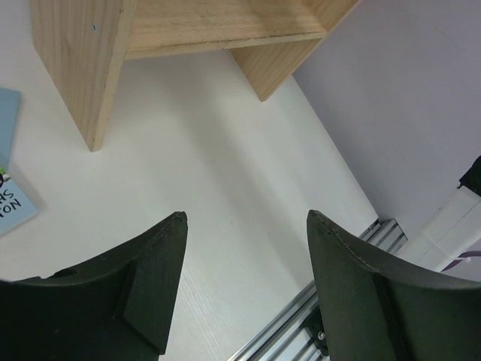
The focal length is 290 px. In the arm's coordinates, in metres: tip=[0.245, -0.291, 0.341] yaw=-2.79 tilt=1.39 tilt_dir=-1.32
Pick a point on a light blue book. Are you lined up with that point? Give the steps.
Light blue book: pixel (9, 97)
Going straight down, the gripper lands at: (128, 292)
Error right in the image ≈ -0.210 m
Error up in the image ≈ 0.240 m
Image right, in the arm's axes = (cos(yaw), sin(yaw)) = (cos(-2.79), sin(-2.79)) = (-0.939, -0.344)
Image up, in the arm's axes = (-sin(yaw), cos(yaw)) = (0.344, -0.939)
Move = error right × image right + error up × image up = -0.210 × (-0.939, -0.344) + 0.240 × (0.344, -0.939) = (0.280, -0.153) m
Target = tip + move = (0.245, -0.291) + (0.280, -0.153) = (0.525, -0.444) m
Length of the move = √(0.280² + (-0.153)²) = 0.319 m
Lined up (within 0.02 m)? 0.319 ≥ 0.02, so no
